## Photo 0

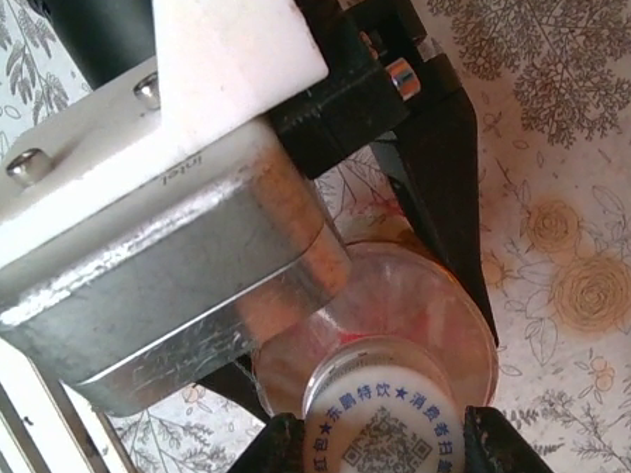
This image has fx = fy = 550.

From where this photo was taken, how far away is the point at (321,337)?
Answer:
About 5.4 inches from the camera.
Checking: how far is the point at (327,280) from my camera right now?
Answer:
2.9 inches or so.
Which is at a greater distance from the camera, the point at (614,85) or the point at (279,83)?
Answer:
The point at (614,85) sits farther back.
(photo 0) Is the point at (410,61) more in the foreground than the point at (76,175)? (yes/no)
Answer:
No.
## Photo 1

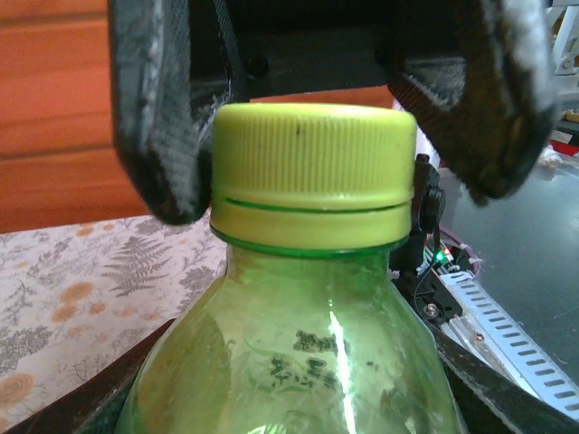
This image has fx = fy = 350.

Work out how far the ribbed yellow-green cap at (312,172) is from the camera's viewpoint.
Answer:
It's about 2.3 inches away.
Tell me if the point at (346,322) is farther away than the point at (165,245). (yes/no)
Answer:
No.
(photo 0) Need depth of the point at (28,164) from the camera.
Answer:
Approximately 2.9 inches.
